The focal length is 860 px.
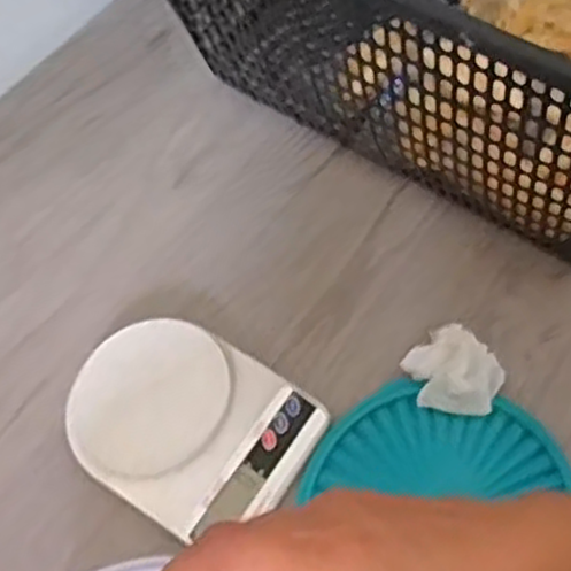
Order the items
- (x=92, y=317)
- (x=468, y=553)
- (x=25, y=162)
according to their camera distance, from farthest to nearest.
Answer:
(x=25, y=162) > (x=92, y=317) > (x=468, y=553)

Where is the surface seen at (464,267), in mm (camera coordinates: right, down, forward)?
(154, -15, 735)

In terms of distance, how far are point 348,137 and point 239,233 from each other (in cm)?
13.1

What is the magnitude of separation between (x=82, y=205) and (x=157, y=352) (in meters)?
0.18

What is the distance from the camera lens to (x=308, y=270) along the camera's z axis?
750 millimetres

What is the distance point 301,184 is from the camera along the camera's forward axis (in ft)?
2.57

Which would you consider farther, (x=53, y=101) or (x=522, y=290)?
(x=53, y=101)

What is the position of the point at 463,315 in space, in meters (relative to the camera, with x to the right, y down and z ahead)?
(0.150, 0.026, 0.722)

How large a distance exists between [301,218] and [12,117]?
0.32 meters

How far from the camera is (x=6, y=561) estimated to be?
0.70 m

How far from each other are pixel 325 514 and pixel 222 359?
14.66 inches

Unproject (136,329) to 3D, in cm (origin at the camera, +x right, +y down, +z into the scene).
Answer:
(-11.1, 3.0, 70.7)

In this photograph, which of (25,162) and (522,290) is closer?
(522,290)

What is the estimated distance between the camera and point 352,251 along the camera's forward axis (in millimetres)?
753

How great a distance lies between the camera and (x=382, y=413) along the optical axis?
69.3 cm

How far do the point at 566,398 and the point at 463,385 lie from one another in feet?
0.30

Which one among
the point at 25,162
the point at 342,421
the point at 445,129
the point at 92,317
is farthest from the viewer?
the point at 25,162

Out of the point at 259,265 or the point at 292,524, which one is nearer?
the point at 292,524

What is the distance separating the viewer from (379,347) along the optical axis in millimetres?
721

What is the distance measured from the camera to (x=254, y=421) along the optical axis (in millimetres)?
692

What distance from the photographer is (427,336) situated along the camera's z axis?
0.72m

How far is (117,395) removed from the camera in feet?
2.25

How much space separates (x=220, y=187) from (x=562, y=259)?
31.1cm
